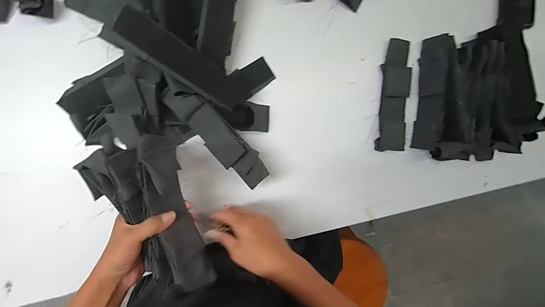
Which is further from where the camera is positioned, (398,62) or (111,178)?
(398,62)

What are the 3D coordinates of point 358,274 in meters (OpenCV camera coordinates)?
(0.225, 0.317, 0.665)

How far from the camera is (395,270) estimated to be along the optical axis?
141.1 cm

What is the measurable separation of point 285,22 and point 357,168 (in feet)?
0.967

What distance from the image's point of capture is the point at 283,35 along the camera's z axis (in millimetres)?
437

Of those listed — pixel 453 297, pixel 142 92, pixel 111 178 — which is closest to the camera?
pixel 111 178

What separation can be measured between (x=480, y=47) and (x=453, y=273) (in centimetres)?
139.9

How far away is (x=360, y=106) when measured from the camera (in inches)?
18.53

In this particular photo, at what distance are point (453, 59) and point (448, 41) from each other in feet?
0.116

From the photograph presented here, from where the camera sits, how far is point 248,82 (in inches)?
17.02

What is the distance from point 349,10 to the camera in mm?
452

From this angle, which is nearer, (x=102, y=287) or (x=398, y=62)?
(x=102, y=287)

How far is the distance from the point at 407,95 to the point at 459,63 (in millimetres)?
98

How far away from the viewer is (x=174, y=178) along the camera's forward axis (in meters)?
0.327

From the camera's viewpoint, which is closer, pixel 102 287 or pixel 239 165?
pixel 102 287

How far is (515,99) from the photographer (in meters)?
0.450

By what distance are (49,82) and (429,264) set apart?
170.6 cm

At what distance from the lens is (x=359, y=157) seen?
0.479 metres

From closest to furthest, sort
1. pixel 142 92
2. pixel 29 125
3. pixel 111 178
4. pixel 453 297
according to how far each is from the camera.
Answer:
pixel 111 178
pixel 142 92
pixel 29 125
pixel 453 297

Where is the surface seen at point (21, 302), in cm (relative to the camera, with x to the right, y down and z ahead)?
(-42.2, 25.0, 42.7)

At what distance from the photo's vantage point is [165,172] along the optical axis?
0.288 metres

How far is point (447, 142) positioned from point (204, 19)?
44.4 cm

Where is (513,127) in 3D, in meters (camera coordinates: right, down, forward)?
(0.432, -0.047, 0.454)
